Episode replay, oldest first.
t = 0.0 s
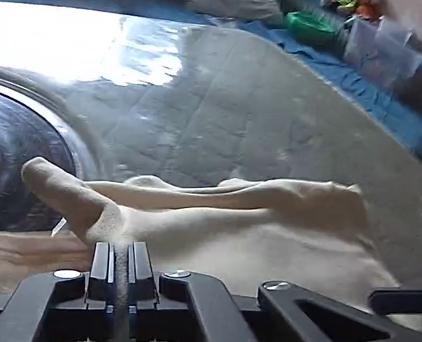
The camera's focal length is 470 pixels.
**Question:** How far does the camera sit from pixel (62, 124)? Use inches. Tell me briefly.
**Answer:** Estimated at 15.0 inches.

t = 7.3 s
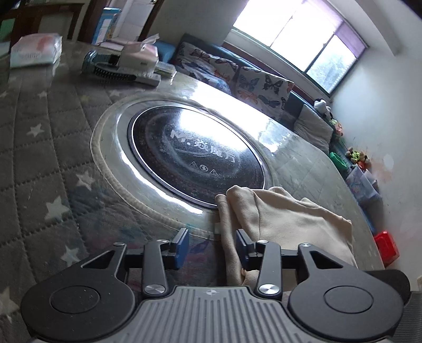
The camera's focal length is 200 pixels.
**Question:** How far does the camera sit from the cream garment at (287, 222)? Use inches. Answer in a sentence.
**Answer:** It's 9.6 inches away.

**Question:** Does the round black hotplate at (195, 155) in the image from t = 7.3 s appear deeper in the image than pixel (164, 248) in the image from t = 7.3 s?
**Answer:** yes

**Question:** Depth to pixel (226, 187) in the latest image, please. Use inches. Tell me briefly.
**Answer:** Around 10.6 inches.

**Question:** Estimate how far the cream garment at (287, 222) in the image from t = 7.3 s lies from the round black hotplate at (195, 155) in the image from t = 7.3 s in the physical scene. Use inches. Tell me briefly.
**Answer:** About 6.3 inches.

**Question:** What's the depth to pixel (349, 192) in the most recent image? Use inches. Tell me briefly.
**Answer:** Somewhere near 23.7 inches.

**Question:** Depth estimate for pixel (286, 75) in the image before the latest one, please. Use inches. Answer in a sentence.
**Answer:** I'd say 28.3 inches.

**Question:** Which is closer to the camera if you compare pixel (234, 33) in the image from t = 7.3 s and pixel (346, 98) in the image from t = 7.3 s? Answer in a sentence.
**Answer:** Pixel (234, 33) in the image from t = 7.3 s sits closer.

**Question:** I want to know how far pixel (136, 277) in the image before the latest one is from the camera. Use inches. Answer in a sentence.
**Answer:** Its depth is about 4.6 inches.

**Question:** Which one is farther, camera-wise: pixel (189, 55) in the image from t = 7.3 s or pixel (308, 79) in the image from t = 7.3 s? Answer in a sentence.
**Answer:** Pixel (308, 79) in the image from t = 7.3 s sits farther back.

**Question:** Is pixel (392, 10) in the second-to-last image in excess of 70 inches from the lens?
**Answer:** yes

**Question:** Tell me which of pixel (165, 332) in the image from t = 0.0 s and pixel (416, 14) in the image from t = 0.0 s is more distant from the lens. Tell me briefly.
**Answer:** Pixel (416, 14) in the image from t = 0.0 s, I'd say.

